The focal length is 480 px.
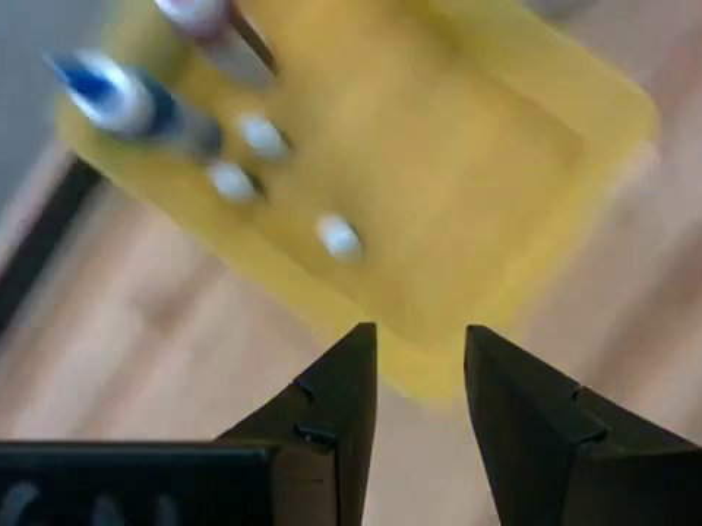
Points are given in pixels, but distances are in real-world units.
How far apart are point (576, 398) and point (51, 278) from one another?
350 mm

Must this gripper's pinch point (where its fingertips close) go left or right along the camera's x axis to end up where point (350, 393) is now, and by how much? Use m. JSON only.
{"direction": "left", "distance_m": 0.018}

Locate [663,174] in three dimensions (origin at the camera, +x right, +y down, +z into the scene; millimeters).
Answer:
(188, -53, 270)

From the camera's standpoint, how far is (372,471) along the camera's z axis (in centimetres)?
30.1

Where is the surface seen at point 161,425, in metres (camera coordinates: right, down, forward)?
(-0.125, 0.109, 0.323)

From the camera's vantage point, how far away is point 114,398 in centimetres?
32.7

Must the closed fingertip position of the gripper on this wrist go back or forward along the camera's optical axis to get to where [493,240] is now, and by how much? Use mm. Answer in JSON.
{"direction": "forward", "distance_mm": 177}

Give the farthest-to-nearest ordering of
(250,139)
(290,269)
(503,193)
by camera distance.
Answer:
(290,269) > (503,193) > (250,139)

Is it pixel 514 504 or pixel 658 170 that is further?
pixel 658 170

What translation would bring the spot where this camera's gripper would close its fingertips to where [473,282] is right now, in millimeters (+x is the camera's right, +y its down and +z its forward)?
(58, -8, 180)

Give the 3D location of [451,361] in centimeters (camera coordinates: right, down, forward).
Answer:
(6.3, 6.1, 29.1)

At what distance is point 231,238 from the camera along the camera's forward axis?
28.6 cm

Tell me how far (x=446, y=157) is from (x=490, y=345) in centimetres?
21.5

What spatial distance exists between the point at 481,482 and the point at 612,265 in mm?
158

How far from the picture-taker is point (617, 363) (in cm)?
27.7

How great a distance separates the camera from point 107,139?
254 mm

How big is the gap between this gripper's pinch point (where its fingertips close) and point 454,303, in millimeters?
188

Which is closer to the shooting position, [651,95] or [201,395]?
[651,95]

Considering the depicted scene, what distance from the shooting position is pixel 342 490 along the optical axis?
0.061 m

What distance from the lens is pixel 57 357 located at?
332mm

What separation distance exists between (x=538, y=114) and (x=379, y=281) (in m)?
0.141

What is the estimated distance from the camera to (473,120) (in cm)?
28.5

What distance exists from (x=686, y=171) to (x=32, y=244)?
1.349 ft

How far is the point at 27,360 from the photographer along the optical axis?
33.5 centimetres

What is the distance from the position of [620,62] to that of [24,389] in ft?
1.447

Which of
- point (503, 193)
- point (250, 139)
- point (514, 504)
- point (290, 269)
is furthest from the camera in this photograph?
point (290, 269)

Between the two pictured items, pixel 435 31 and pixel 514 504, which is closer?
pixel 514 504
